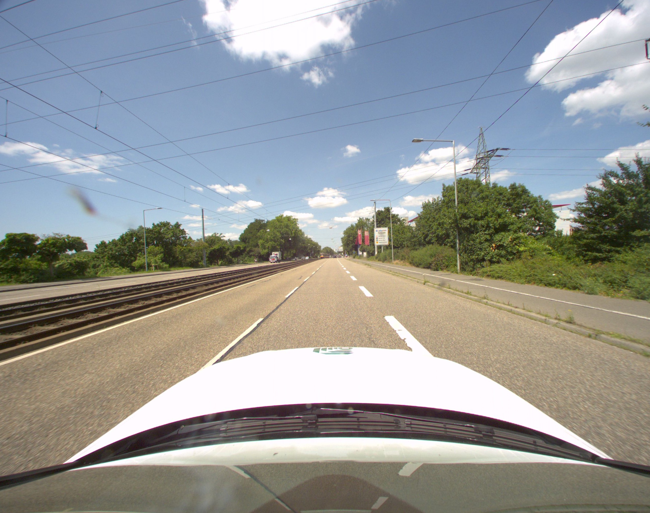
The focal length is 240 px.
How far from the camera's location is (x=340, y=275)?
1807 cm

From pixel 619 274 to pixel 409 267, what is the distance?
14.7m

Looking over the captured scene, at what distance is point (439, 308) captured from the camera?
21.8 ft

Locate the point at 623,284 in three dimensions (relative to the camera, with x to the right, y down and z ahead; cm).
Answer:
(820, 82, 679)

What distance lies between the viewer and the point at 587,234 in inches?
594

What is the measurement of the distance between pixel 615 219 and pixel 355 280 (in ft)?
51.7

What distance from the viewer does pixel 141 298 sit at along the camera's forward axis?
970cm

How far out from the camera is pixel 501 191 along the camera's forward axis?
27.4 m

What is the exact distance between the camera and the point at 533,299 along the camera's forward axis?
6.76 metres

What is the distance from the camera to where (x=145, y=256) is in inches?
1595

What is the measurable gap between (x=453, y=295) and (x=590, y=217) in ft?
47.6

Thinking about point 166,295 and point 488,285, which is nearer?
point 488,285

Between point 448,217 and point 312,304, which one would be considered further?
point 448,217

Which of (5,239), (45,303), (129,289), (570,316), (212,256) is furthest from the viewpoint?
(212,256)

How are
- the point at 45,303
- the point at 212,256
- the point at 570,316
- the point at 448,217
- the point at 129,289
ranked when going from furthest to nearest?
the point at 212,256
the point at 448,217
the point at 129,289
the point at 45,303
the point at 570,316

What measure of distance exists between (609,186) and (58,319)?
26.9 metres

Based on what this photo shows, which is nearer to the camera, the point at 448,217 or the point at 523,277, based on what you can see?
the point at 523,277

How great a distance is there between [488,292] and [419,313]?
3934 millimetres

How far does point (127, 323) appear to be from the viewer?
18.2 ft

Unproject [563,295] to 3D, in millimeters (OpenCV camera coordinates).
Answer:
(6714, 1155, 6969)

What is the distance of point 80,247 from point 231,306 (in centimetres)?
2691

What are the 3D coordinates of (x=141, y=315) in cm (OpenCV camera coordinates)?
(-491, 156, 635)

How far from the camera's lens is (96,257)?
36923mm
